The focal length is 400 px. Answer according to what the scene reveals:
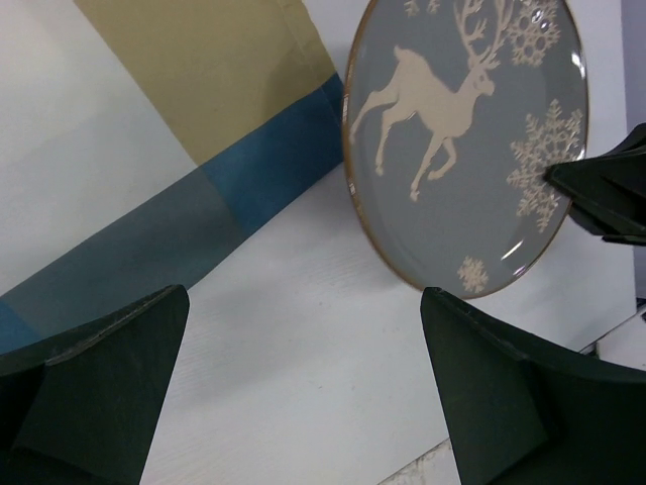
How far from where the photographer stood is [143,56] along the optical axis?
250 millimetres

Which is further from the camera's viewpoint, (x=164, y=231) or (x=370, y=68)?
(x=164, y=231)

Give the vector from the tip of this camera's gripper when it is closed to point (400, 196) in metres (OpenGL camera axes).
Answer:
(0.049, 0.045, -0.063)

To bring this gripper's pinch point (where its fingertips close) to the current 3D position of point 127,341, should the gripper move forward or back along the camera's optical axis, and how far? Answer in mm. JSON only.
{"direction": "back", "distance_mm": 47}

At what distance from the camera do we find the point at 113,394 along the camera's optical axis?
0.10m

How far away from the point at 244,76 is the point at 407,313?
0.841ft

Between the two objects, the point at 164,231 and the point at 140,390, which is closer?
the point at 140,390

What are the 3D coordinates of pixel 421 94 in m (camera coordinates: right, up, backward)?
(0.056, 0.084, -0.214)

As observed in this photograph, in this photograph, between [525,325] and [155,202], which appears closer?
[155,202]

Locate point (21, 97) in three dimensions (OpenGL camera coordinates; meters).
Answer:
(-0.168, 0.085, -0.220)

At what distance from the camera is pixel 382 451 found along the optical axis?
37.8 cm

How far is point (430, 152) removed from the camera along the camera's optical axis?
221mm

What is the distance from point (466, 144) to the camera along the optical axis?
0.780 ft

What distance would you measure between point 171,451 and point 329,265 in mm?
183

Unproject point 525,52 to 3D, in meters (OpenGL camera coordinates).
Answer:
(0.137, 0.131, -0.259)

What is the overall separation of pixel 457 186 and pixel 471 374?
15.6cm

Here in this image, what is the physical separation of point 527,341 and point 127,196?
0.783 ft

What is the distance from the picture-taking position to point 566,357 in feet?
0.27

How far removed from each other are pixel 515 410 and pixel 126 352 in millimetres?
93

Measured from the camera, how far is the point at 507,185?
261 millimetres

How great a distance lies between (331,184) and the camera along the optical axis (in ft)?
1.10

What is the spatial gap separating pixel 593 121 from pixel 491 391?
2.001ft

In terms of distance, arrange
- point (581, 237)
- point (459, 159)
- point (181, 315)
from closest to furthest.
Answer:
point (181, 315)
point (459, 159)
point (581, 237)

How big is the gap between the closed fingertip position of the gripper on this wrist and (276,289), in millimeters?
167

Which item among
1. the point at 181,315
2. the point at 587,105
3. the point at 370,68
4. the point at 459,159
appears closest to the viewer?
the point at 181,315

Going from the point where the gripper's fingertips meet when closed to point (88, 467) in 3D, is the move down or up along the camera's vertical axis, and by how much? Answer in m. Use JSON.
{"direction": "down", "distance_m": 0.031}

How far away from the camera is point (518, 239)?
265 mm
